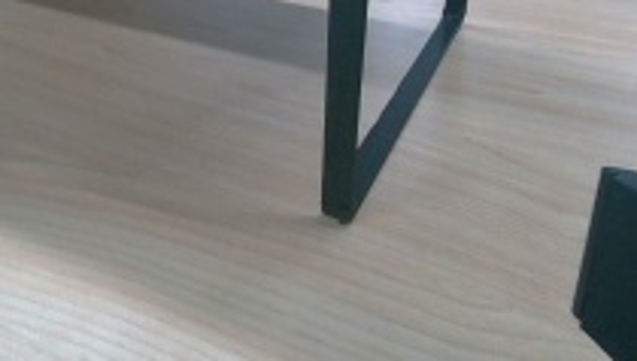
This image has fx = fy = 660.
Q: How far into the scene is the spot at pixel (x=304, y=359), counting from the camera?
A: Estimated at 9.6 inches.
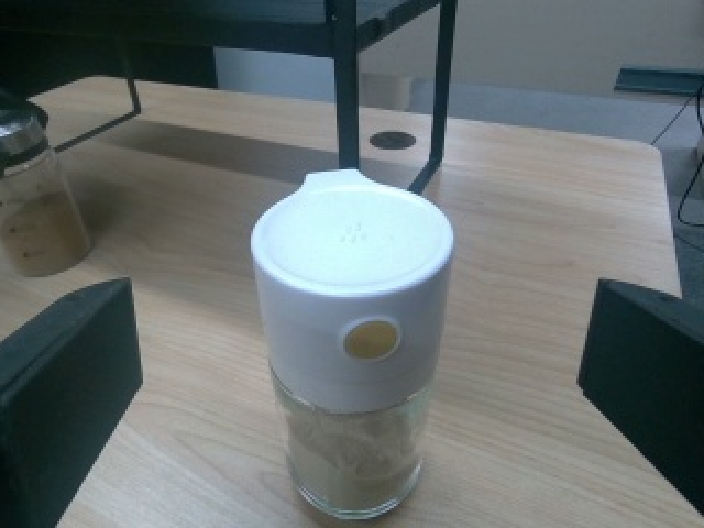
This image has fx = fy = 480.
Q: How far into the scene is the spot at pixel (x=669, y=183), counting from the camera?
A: Estimated at 63.3 inches.
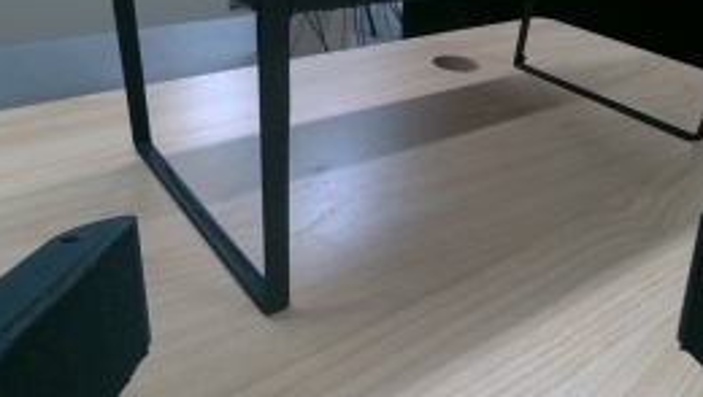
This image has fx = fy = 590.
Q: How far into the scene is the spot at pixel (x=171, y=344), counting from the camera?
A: Estimated at 10.4 inches.
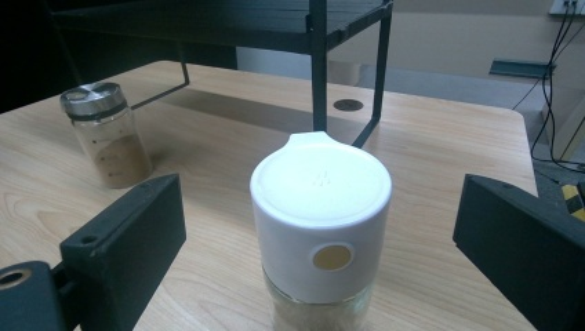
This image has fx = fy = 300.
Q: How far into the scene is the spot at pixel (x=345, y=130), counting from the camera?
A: Estimated at 18.6 inches.
